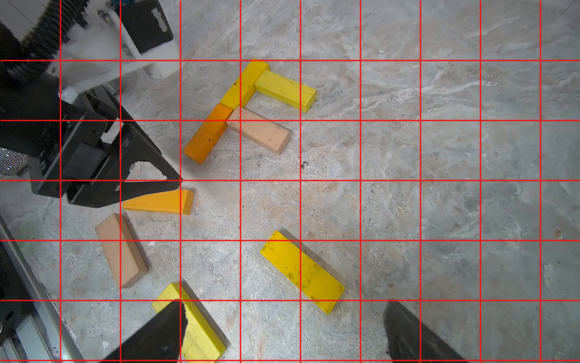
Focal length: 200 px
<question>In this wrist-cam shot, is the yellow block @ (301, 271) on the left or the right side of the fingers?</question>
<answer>right</answer>
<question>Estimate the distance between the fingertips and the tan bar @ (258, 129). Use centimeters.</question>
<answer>23 cm</answer>
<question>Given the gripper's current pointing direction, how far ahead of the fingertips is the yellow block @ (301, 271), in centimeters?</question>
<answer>9 cm</answer>
